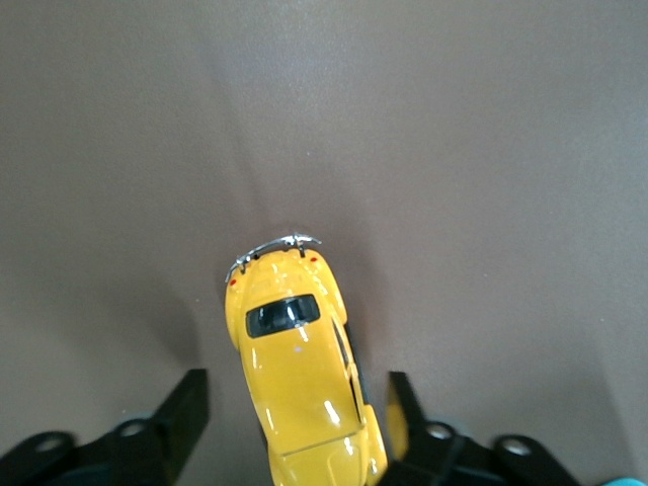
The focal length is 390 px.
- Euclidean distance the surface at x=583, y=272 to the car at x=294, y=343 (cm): 13.6
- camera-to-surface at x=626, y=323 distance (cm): 18.1
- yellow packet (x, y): Not in this picture
